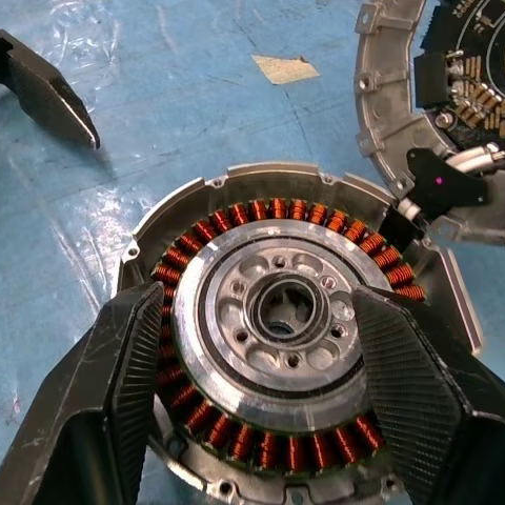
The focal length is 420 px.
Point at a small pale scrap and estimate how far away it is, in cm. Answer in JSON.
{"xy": [286, 71], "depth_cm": 20.7}
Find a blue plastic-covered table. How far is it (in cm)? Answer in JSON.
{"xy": [4, 264], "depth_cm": 16.3}
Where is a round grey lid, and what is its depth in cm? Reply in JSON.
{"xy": [466, 126], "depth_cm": 10.5}
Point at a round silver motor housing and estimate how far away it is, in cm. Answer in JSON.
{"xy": [194, 210], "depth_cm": 12.7}
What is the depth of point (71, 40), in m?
0.233
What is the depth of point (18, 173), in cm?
18.5
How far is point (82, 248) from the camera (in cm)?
16.2
